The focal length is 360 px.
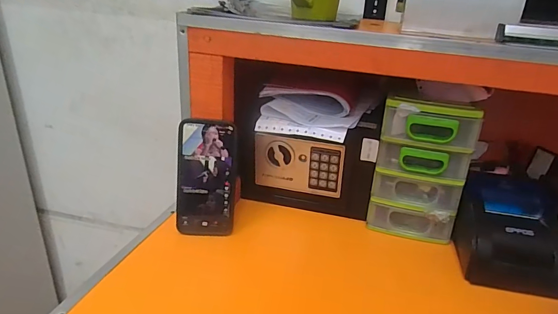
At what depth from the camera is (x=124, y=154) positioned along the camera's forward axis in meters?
1.107

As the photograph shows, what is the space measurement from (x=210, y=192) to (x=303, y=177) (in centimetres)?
15.4

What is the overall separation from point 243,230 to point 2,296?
1.059m

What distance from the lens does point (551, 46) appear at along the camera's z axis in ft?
1.335

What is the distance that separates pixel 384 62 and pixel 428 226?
0.915 ft

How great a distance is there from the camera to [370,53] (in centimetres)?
45.5

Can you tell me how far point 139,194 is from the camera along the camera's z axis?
1.153m

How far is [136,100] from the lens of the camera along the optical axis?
3.377ft

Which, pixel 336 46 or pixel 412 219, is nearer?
pixel 336 46

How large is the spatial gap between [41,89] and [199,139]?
2.555 ft

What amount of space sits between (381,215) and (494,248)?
169 mm

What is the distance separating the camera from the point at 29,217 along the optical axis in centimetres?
121.9

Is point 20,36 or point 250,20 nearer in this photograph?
point 250,20

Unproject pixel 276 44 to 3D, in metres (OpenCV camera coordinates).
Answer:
(-0.002, -0.151, 0.484)

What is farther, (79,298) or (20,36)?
(20,36)

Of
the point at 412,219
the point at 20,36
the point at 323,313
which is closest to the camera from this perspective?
the point at 323,313

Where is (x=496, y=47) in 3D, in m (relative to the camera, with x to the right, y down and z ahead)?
(0.256, -0.128, 0.400)

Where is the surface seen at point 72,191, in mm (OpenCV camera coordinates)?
(-632, 105, 1197)

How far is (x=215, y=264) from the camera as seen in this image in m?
0.544

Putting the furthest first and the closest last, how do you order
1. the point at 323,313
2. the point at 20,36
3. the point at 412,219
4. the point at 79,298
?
the point at 20,36 → the point at 412,219 → the point at 323,313 → the point at 79,298

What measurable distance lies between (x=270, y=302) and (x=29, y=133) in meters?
0.980

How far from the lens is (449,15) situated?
0.465 metres

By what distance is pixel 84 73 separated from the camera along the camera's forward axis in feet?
3.451
